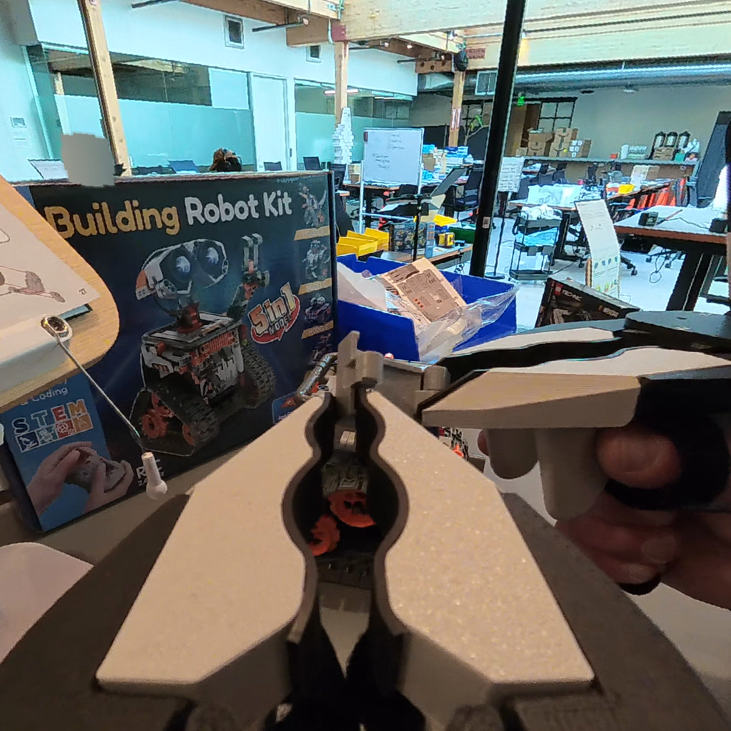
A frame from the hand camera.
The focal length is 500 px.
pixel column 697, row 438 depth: 163mm
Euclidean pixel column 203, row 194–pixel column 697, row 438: 356mm
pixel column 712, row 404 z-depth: 155mm
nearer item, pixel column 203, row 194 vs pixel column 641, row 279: pixel column 203, row 194
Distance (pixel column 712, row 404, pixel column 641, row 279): 4917mm
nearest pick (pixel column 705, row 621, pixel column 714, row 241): pixel column 705, row 621
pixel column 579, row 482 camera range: 175mm
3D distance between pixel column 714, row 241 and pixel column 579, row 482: 2659mm
